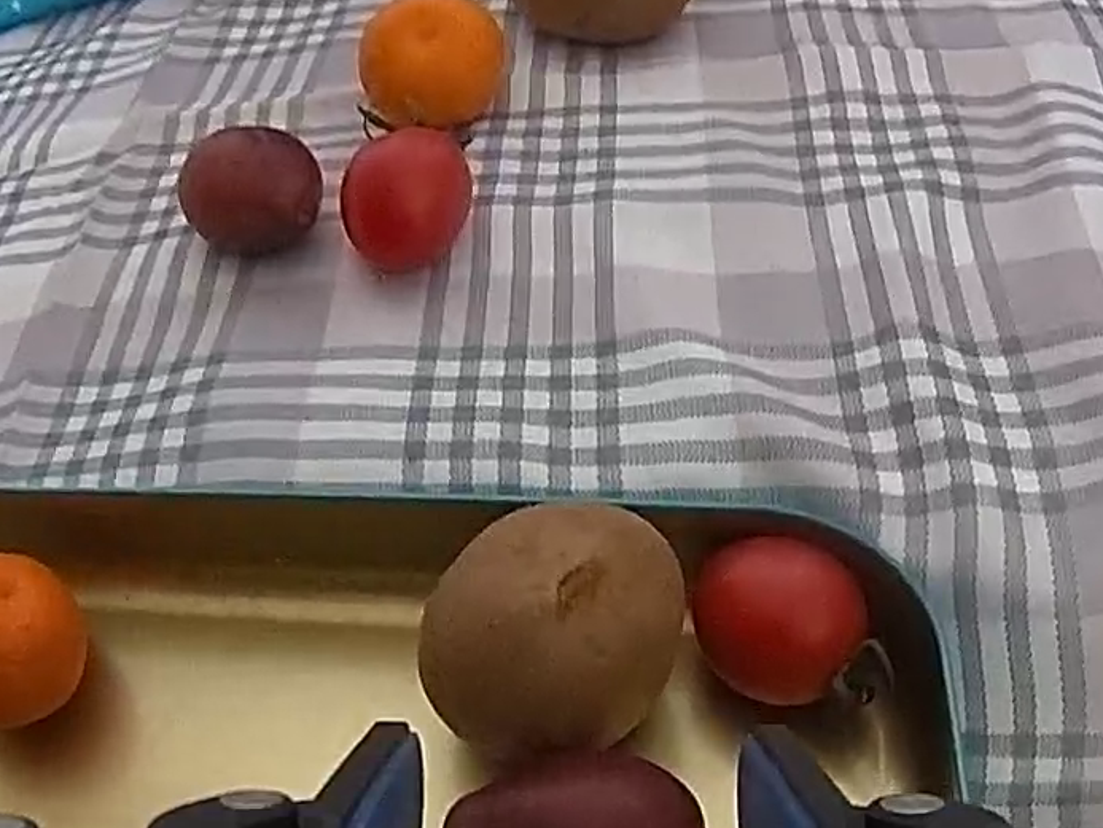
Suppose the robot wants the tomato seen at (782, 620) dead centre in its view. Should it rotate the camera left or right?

right

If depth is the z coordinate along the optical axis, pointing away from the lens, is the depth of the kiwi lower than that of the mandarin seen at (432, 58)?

yes

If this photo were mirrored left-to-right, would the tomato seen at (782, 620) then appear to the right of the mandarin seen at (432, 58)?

no

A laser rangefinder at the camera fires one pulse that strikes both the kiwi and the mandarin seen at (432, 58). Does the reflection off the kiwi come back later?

no

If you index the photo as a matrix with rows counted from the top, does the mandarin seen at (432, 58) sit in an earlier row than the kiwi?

yes

